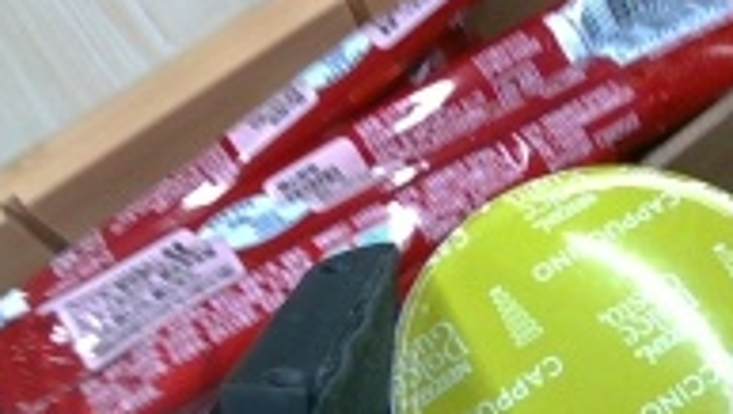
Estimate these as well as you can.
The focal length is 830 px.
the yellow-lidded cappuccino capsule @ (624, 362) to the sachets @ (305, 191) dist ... 7.1 centimeters
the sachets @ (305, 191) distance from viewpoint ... 13.8 centimeters
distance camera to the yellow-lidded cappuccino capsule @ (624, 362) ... 7.9 centimeters
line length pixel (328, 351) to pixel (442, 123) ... 7.8 centimeters
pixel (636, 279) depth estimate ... 8.3 centimeters
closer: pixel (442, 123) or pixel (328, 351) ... pixel (328, 351)
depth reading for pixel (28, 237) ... 15.8 centimeters
